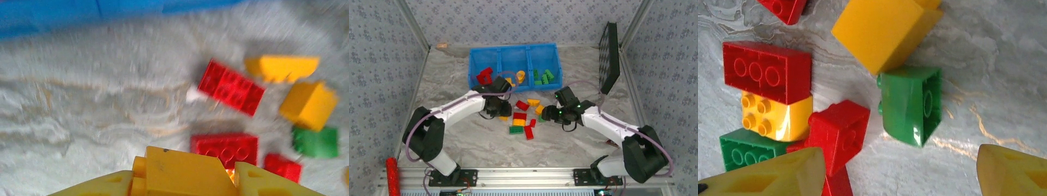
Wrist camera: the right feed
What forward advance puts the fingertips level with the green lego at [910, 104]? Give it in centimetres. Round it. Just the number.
2
